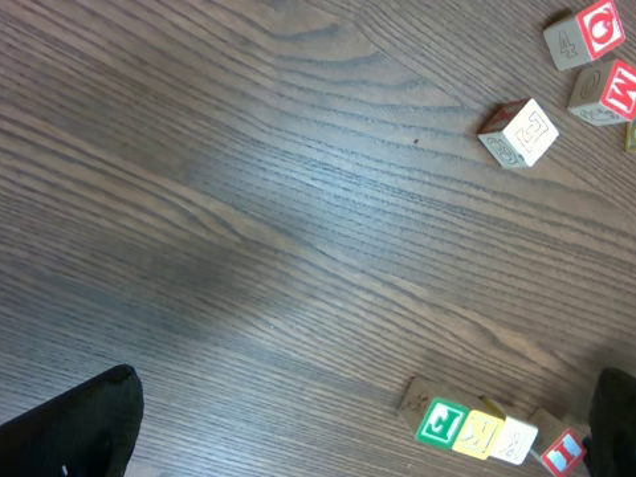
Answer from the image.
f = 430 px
If I draw an arrow from the gripper to the green block at (445,415), does it point left or right? Answer: right
Which direction, right or left, do you sweep the green block at (445,415) to get it farther from the gripper, as the camera sees it? Answer: right
